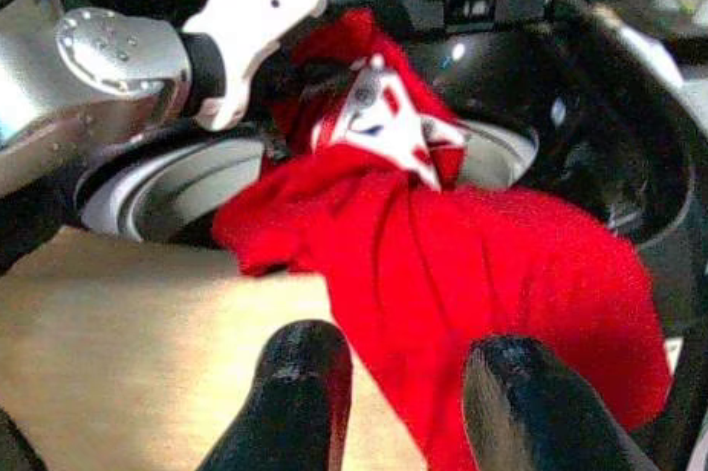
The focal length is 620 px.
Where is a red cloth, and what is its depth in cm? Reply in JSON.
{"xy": [431, 271], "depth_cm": 31.6}
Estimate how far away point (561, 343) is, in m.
0.30
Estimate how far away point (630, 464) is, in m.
0.07
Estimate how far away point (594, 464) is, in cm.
6.4
